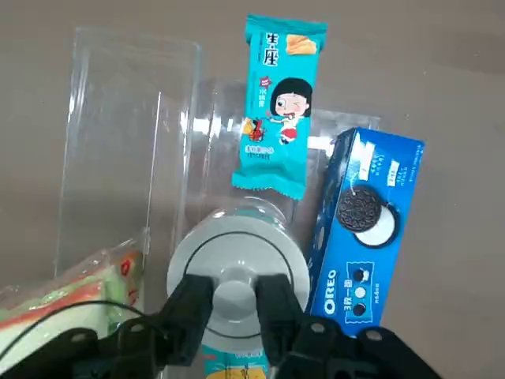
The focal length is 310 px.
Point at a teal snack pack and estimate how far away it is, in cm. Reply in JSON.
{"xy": [285, 46], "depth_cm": 20.7}
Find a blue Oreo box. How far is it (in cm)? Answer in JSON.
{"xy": [374, 165], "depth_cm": 25.3}
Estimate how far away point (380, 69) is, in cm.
33.0
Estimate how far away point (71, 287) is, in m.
0.16
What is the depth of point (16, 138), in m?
0.33
